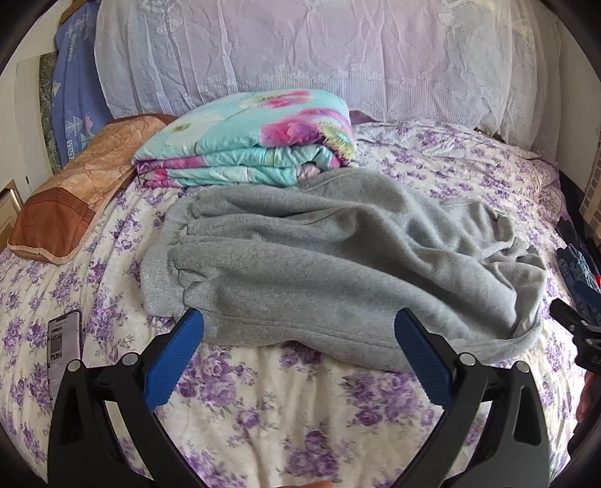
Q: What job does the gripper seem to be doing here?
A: Probably folding or handling grey clothing
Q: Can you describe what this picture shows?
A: A two-jawed gripper with blue pads is held over a bed with a floral sheet, where a grey piece of clothing lies in front of a folded turquoise quilt and a brown pillow.
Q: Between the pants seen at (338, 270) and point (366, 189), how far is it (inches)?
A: Looks like 6.3 inches.
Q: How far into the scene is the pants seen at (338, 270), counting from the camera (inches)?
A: About 8.0 inches from the camera.
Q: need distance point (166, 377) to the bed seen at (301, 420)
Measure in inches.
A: That's roughly 5.1 inches.
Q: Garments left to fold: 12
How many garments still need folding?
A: 12 garments
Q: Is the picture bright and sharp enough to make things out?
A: Yes, the scene is well lit and mostly sharp, with dark rounded corners from the lens.
